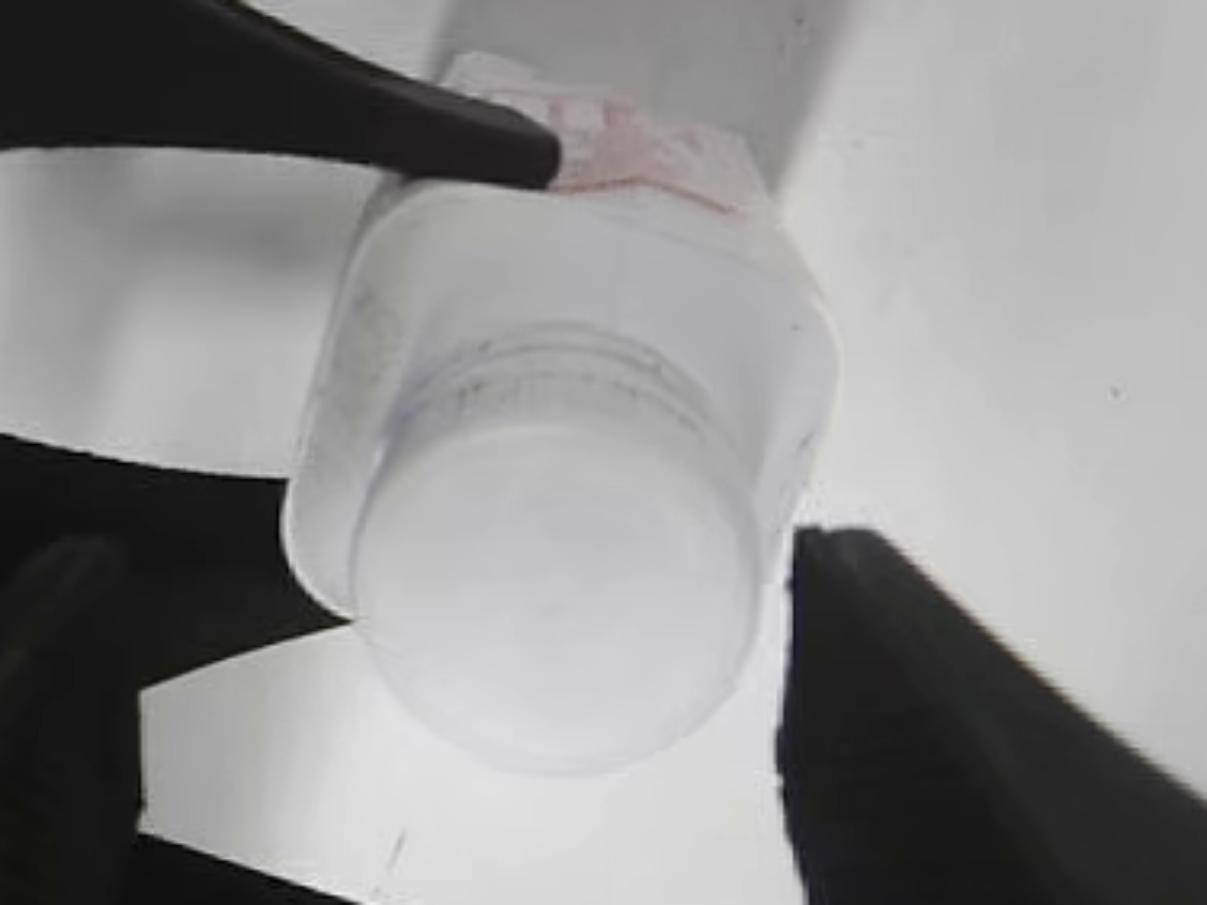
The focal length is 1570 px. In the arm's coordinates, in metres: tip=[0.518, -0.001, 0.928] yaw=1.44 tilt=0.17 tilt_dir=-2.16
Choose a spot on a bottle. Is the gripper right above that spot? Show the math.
Bottle: pixel (569, 332)
Where the gripper would land: (501, 501)
Error right in the picture ≈ 0.005 m
Error up in the picture ≈ 0.010 m
Picture right, in the arm's axes = (cos(yaw), sin(yaw)) = (cos(1.44), sin(1.44)) = (0.130, 0.991)
Picture up, in the arm's axes = (-sin(yaw), cos(yaw)) = (-0.991, 0.130)
Move = error right × picture right + error up × picture up = 0.005 × (0.130, 0.991) + 0.010 × (-0.991, 0.130) = (-0.009, 0.006) m
Goal = tip + move = (0.518, -0.001) + (-0.009, 0.006) = (0.509, 0.005) m
Distance to move = √((-0.009)² + 0.006²) = 0.011 m
Lined up (within 0.02 m)? 0.011 < 0.02, so yes
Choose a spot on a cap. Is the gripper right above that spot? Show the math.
Cap: pixel (556, 604)
Where the gripper would land: (501, 501)
Error right in the picture ≈ 0.005 m
Error up in the picture ≈ -0.009 m
Picture right, in the arm's axes = (cos(yaw), sin(yaw)) = (cos(1.44), sin(1.44)) = (0.130, 0.991)
Picture up, in the arm's axes = (-sin(yaw), cos(yaw)) = (-0.991, 0.130)
Move = error right × picture right + error up × picture up = 0.005 × (0.130, 0.991) + (-0.009) × (-0.991, 0.130) = (0.010, 0.004) m
Goal = tip + move = (0.518, -0.001) + (0.010, 0.004) = (0.528, 0.003) m
Distance to move = √(0.010² + 0.004²) = 0.011 m
Lined up (within 0.02 m)? 0.011 < 0.02, so yes
